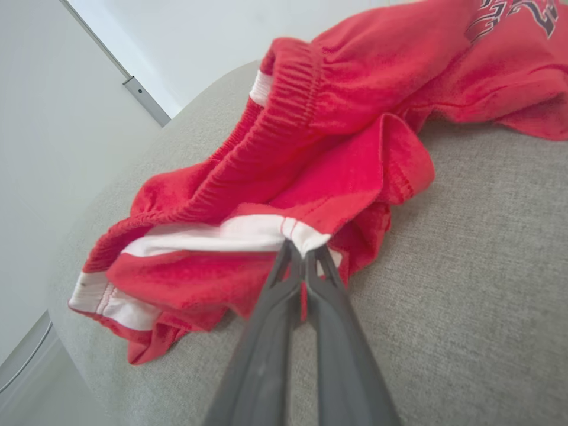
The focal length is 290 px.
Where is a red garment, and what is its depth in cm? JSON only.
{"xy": [507, 63], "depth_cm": 13.4}
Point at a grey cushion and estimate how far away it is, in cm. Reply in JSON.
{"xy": [520, 296], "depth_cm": 10.3}
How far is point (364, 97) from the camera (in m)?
0.118
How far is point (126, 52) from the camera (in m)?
0.869
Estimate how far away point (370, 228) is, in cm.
13.1
